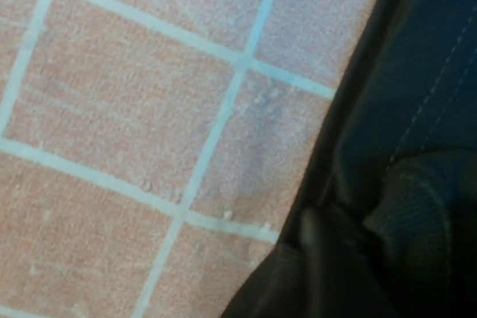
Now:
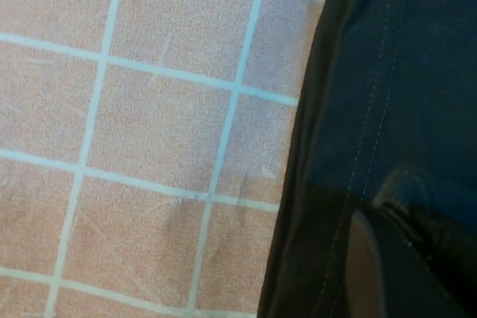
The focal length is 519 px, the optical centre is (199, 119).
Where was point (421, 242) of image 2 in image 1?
on the gripper
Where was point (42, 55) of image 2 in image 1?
out of view
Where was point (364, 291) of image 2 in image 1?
on the gripper
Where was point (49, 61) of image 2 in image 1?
out of view
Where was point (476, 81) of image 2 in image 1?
out of view
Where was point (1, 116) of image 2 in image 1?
out of view
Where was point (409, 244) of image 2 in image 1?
on the gripper
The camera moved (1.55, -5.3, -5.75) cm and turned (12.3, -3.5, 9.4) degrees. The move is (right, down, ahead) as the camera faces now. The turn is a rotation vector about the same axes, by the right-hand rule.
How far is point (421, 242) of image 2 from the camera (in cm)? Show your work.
Match in image 1: it moves with the camera, so can't triangulate
Estimated depth: about 10.2 cm
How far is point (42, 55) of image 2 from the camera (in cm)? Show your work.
Match in image 1: out of view, so can't triangulate
Estimated depth: about 18.3 cm
